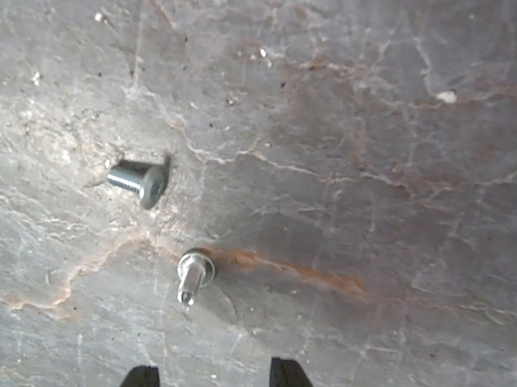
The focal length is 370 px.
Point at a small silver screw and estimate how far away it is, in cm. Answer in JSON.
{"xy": [146, 182], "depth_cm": 10.3}
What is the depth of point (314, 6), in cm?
9.4
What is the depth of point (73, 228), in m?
0.12
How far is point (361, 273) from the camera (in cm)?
11.3
